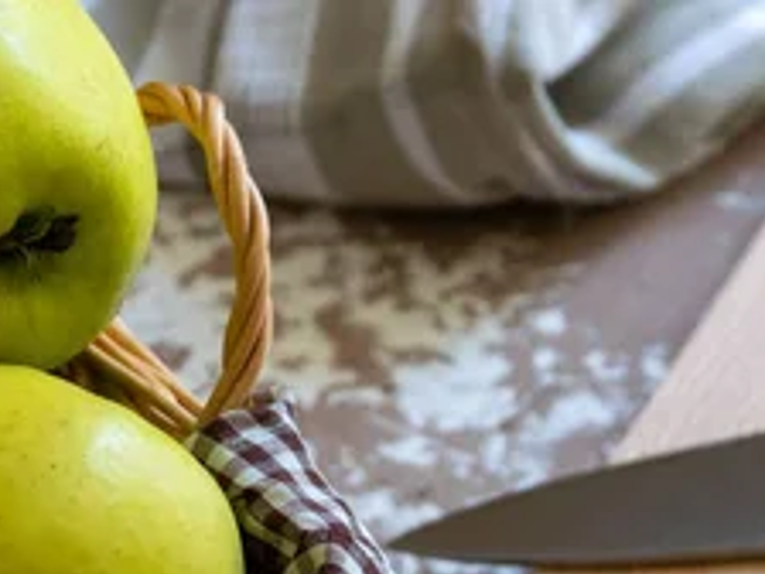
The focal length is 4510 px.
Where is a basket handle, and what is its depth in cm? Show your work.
Location: (247, 261)
Endpoints: (179, 435), (220, 100)
Size in pixels = √((220 - 179)² + (435 - 100)²) = 337 px
True size ≈ 5.6 cm
Depth = focal length · true size / size in pixels = 4510 · 5.6 / 337 = 74.9 cm
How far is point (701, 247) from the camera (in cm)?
91.5
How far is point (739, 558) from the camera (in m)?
0.817
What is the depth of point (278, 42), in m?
0.910
